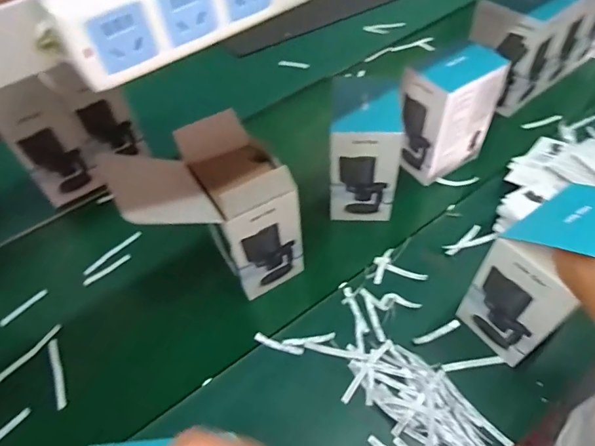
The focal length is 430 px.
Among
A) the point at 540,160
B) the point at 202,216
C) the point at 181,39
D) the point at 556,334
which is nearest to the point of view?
the point at 181,39

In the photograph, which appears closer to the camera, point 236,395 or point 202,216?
point 202,216

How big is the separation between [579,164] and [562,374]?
1.294ft

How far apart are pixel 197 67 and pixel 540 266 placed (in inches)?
35.09

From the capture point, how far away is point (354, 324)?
2.420 feet

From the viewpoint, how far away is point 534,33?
2.926 feet

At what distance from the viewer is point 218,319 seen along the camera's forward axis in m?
1.064

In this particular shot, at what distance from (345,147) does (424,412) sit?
427mm

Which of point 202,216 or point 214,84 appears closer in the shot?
point 202,216

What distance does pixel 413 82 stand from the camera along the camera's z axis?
2.629 ft

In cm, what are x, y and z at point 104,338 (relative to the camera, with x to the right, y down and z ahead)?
(-39.9, 23.9, 89.9)

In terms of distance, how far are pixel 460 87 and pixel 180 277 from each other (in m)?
0.680

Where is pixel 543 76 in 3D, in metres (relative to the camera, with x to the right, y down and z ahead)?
(0.584, -0.347, 1.031)

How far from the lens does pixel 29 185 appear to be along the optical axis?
906mm

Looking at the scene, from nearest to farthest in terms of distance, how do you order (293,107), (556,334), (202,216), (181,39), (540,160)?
(181,39)
(202,216)
(556,334)
(540,160)
(293,107)

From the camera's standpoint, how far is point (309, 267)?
1150 millimetres

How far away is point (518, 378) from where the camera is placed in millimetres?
689

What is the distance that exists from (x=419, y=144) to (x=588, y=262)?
1.454 feet

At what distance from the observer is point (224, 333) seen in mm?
1080

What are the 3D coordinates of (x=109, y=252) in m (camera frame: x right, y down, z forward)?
(-0.375, 0.060, 0.870)

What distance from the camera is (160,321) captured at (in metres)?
0.986

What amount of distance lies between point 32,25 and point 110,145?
76.3 cm

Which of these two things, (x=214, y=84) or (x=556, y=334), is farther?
(x=214, y=84)
